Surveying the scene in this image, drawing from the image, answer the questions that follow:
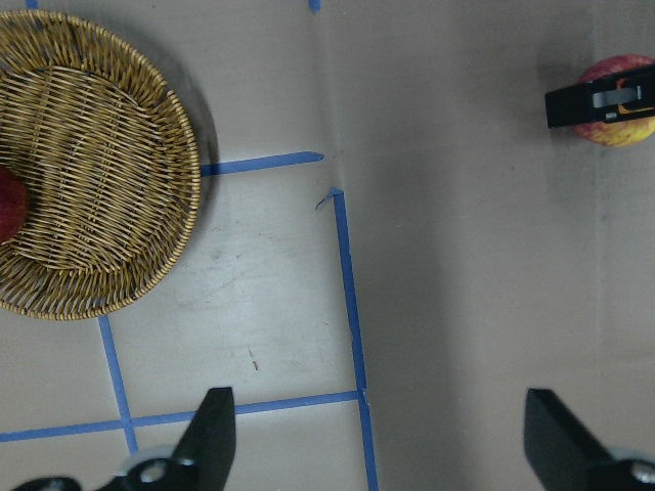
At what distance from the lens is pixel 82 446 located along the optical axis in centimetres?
47.1

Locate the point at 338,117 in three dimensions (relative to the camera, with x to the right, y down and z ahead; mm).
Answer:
(5, -113, 418)

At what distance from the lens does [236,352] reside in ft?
1.497

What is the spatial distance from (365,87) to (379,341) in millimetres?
235

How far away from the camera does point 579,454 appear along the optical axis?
11.1 centimetres

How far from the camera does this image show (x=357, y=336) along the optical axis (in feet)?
1.494

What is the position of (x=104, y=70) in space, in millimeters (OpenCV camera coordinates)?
(-191, -147, 396)

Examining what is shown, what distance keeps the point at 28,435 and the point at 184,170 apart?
1.038ft

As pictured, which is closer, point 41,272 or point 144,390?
point 41,272

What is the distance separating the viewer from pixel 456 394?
1.538 feet

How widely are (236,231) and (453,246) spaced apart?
7.93 inches

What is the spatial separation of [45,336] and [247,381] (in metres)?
0.196

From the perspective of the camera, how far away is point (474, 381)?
0.466 metres

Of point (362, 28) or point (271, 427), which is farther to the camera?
point (271, 427)

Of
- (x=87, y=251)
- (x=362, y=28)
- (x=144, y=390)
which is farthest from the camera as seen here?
(x=144, y=390)

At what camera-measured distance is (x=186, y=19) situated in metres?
0.401

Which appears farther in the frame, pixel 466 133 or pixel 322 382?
pixel 322 382

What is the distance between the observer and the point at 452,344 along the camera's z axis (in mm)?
459

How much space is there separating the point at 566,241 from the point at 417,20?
0.795ft

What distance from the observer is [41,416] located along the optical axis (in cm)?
46.5

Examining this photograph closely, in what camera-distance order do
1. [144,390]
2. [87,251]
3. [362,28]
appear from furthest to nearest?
[144,390] → [87,251] → [362,28]

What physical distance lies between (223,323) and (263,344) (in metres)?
0.043

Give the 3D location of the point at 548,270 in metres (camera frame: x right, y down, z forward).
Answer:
(0.204, 0.025, 0.447)
